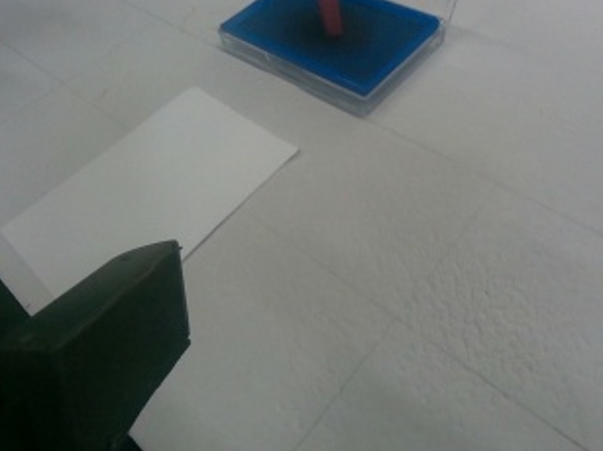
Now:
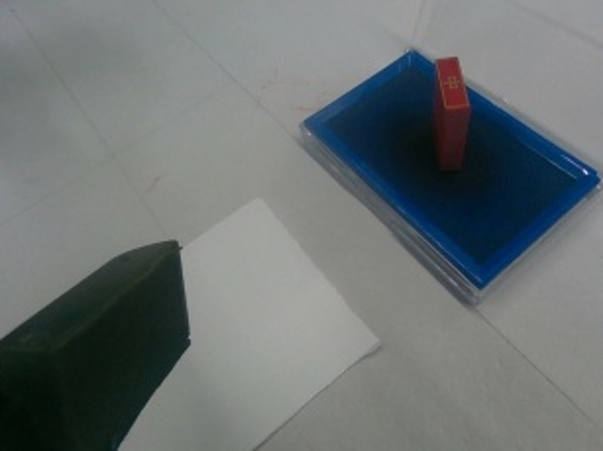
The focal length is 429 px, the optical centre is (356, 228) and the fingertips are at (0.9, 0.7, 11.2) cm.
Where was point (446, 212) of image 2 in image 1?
[335, 59]
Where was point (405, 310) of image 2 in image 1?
[315, 129]
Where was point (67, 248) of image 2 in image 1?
[36, 148]
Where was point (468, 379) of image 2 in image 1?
[366, 157]
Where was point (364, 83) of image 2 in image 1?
out of view
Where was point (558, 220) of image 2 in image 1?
[416, 50]
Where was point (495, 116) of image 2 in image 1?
out of view
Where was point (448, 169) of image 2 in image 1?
[333, 35]
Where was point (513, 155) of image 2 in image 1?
[378, 19]
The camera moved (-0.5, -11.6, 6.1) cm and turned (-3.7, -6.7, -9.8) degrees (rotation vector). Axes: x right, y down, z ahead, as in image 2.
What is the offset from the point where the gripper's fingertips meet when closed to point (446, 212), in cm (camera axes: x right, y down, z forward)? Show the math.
Same point in image 1: (335, 59)
Lens distortion: small
With the camera's turn undone = (335, 59) rotated by (3.7, 6.7, 9.8) degrees = (418, 28)
Parallax in y = 28 - 212 = -184 px
Pixels from centre = 28 - 228 = -200 px
Depth = (focal length * move down - pixels from centre * move ahead) / parallax = (429 * (-11.6) - (-200) * 6.1) / (-184) = (-4976.4 - (-1220)) / (-184) = -3756.4 / (-184) = 20.4 cm
Right of the camera = (x - centre x) * depth / focal length = (446 - 356) * 20.4 / 429 = 4.3 cm
Down from the camera = (y - centre y) * depth / focal length = (212 - 228) * 20.4 / 429 = -0.8 cm
Offset = (right, down, depth) - fingertips = (4.3, -0.8, 20.4) - (0.9, 0.7, 11.2) = (3.4, -1.5, 9.2) cm
Between the fingers? no
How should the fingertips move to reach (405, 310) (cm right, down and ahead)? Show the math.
Same point in image 1: (315, 129)
Lens distortion: small
With the camera's turn undone = (315, 129) rotated by (3.7, 6.7, 9.8) degrees = (385, 98)
Parallax in y = 98 - 310 = -212 px
Pixels from centre = 98 - 228 = -130 px
Depth = (focal length * move down - pixels from centre * move ahead) / parallax = (429 * (-11.6) - (-130) * 6.1) / (-212) = (-4976.4 - (-793)) / (-212) = -4183.4 / (-212) = 19.7 cm
Right of the camera = (x - centre x) * depth / focal length = (405 - 356) * 19.7 / 429 = 2.3 cm
Down from the camera = (y - centre y) * depth / focal length = (310 - 228) * 19.7 / 429 = 3.8 cm
Offset = (right, down, depth) - fingertips = (2.3, 3.8, 19.7) - (0.9, 0.7, 11.2) = (1.4, 3.1, 8.5) cm
Between the fingers? no
